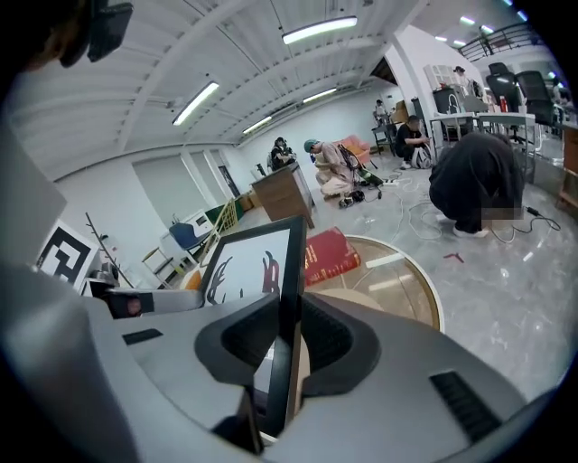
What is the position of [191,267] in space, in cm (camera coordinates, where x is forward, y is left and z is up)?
(221.4, 190.3, -74.5)

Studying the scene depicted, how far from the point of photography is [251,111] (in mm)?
3491

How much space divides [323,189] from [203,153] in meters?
4.445

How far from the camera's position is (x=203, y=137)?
354.6 centimetres

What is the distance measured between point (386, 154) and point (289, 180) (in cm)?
391.1

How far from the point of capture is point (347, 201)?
63.27 inches

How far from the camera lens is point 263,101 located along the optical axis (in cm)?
316.0

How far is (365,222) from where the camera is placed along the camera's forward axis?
4.016 feet

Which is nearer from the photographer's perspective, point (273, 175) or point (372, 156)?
point (273, 175)

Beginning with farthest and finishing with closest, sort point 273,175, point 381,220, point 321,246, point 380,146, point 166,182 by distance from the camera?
point 380,146 > point 166,182 > point 273,175 > point 381,220 > point 321,246

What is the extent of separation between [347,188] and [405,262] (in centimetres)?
171.2

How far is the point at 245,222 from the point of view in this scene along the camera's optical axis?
329.2 centimetres

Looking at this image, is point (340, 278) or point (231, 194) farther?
point (231, 194)

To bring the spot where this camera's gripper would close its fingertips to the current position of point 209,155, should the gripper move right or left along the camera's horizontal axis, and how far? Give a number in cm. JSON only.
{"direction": "left", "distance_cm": 282.5}

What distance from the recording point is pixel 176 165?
9.303 ft

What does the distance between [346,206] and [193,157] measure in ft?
14.930

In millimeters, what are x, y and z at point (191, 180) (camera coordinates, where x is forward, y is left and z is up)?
(3264, 2803, 1343)

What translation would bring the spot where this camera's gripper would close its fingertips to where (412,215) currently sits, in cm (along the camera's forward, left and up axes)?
(87.9, -108.5, 16.3)

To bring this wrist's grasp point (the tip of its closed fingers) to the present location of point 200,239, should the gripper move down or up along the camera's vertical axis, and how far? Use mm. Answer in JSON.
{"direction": "down", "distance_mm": 115}

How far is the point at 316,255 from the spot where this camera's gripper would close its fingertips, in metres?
0.315

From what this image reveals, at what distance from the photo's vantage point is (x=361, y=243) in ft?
1.449

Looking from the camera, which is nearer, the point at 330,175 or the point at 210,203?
the point at 330,175

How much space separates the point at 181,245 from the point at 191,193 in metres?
2.214

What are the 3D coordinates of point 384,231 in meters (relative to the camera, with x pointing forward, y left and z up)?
(1.017, -0.777, -0.026)

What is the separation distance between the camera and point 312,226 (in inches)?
61.10

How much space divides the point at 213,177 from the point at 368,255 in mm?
5010

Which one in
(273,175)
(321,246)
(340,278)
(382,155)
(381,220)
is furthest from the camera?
(382,155)
